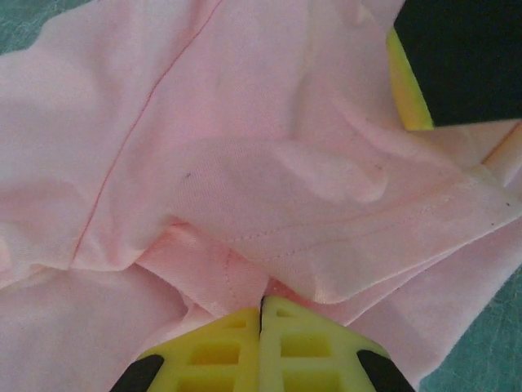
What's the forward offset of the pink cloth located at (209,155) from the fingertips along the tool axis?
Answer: 4.8 cm.
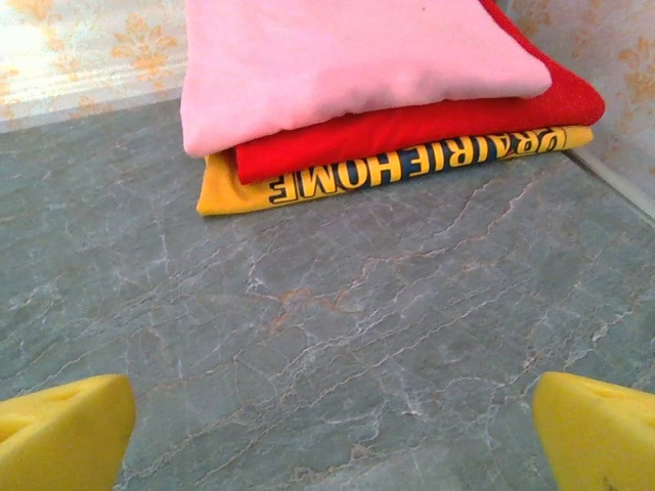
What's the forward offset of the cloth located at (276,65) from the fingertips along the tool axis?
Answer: 21.2 cm.
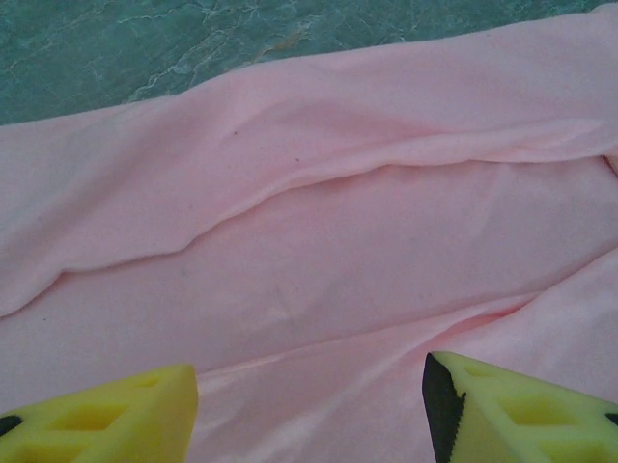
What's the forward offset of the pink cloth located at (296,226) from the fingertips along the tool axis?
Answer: 10.8 cm.
